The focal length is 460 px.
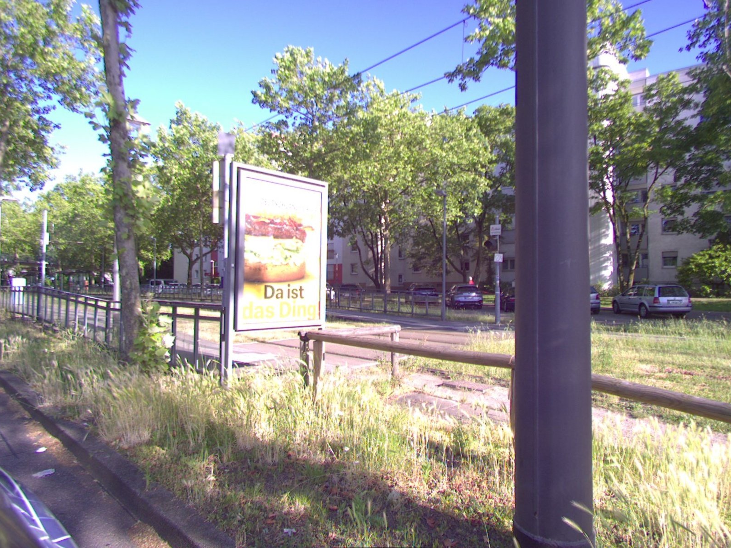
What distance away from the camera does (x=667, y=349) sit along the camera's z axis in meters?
8.98

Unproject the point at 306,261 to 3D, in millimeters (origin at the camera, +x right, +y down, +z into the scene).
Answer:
(-787, -163, 6132)

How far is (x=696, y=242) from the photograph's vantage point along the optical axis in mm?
35599

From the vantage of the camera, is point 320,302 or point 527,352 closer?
point 320,302

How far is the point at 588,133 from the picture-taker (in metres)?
1.90

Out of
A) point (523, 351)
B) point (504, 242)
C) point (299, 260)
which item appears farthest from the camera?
point (504, 242)

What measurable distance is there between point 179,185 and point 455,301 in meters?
18.6

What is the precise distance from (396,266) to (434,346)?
4303cm

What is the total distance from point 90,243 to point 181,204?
2538 cm

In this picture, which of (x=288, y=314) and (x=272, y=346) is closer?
(x=288, y=314)

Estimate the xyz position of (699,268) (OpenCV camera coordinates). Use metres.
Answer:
(23.72, -0.38, 31.36)

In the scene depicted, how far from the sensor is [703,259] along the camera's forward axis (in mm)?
31436

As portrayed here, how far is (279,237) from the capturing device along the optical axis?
5.84 m

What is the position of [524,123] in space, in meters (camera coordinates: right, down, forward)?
(0.71, -0.65, 2.00)

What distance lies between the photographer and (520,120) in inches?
81.4

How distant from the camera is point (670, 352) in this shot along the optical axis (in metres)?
8.68

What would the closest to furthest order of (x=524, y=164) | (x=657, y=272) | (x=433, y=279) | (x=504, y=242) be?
(x=524, y=164) < (x=657, y=272) < (x=504, y=242) < (x=433, y=279)

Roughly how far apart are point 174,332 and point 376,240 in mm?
39627

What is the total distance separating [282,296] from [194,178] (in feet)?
82.4

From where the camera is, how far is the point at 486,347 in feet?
29.9

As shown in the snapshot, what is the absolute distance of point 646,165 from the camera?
108ft

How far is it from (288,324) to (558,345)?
22.1ft
